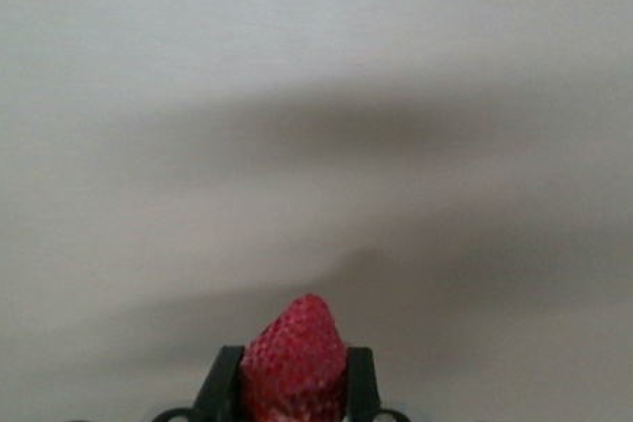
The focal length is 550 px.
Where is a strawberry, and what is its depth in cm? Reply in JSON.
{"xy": [293, 372], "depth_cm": 14.3}
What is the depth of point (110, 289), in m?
0.214
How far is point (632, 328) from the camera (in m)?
0.216
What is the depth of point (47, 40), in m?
0.194
